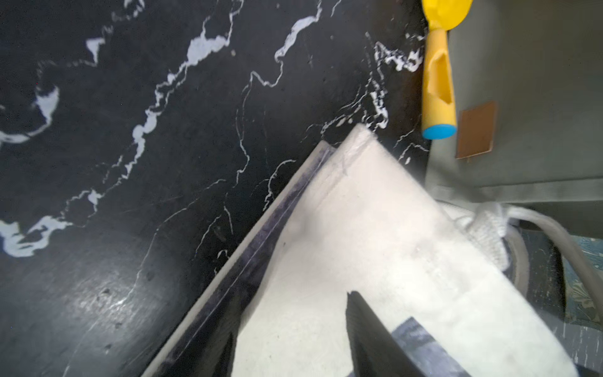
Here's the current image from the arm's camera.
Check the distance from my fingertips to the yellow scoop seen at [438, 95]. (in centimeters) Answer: 19.4
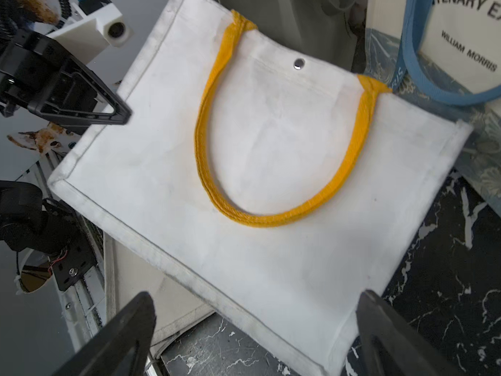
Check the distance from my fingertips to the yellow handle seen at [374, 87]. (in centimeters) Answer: 19.4
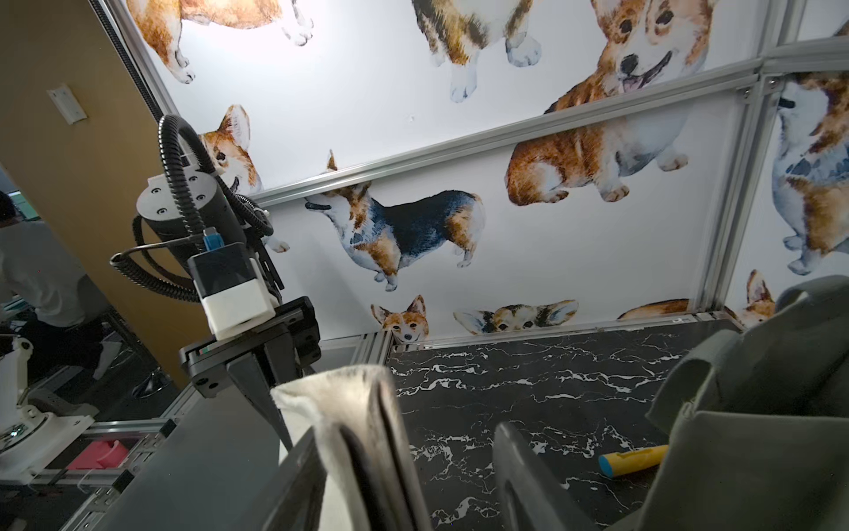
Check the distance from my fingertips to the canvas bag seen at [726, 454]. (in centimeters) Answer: 25.4
